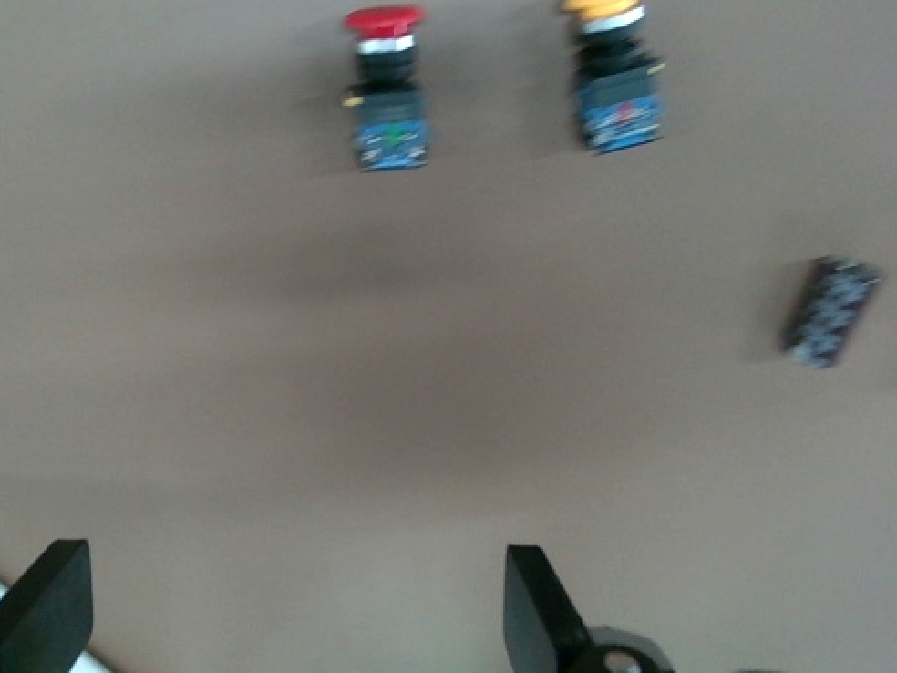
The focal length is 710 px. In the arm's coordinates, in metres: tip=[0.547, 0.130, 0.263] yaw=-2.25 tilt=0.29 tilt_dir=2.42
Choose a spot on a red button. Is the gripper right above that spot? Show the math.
Red button: pixel (389, 20)
Going straight down, the gripper lands at: (332, 224)
Gap right in the picture ≈ 0.030 m
Gap up in the picture ≈ 0.112 m
Picture right, in the arm's axes = (cos(yaw), sin(yaw)) = (cos(-2.25), sin(-2.25)) = (-0.628, -0.778)
Picture up, in the arm's axes = (-sin(yaw), cos(yaw)) = (0.778, -0.628)
Move = gap right · picture right + gap up · picture up = 0.030 · (-0.628, -0.778) + 0.112 · (0.778, -0.628) = (0.068, -0.094) m
Target = tip + move = (0.547, 0.130) + (0.068, -0.094) = (0.615, 0.036) m
Length of the move = √(0.068² + (-0.094)²) = 0.116 m
Lined up (within 0.02 m)? 0.116 ≥ 0.02, so no
